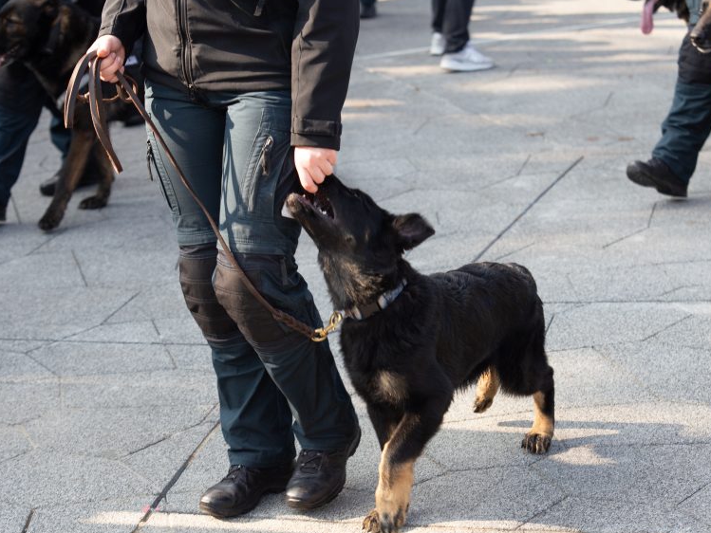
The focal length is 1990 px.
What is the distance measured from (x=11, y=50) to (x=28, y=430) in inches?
174

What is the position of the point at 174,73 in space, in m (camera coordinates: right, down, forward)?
(-0.50, -0.53, 5.47)

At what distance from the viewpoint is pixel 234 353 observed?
6.03m

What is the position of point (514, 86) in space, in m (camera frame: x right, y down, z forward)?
(1.31, -1.48, 16.36)

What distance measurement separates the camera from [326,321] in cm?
900

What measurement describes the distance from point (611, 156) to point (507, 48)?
21.6 feet

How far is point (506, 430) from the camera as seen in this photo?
696 cm

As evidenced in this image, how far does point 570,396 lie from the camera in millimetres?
7322

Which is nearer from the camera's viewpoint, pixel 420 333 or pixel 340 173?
pixel 420 333

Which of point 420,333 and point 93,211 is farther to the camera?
point 93,211

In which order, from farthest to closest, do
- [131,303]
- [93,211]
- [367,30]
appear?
[367,30]
[93,211]
[131,303]

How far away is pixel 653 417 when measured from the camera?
22.6 feet

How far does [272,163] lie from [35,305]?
15.0 feet

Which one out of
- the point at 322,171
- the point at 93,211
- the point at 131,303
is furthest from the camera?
the point at 93,211

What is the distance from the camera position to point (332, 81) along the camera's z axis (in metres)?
5.17

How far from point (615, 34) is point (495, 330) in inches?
536

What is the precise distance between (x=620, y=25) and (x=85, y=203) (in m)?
9.54

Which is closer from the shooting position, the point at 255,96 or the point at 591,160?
the point at 255,96

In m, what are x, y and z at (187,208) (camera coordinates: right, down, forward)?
(-0.48, -0.17, 5.71)

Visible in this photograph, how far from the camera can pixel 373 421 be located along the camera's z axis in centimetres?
604

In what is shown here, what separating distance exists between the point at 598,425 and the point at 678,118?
418 centimetres

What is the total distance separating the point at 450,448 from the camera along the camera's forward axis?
6758 millimetres

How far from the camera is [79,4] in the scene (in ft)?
45.8
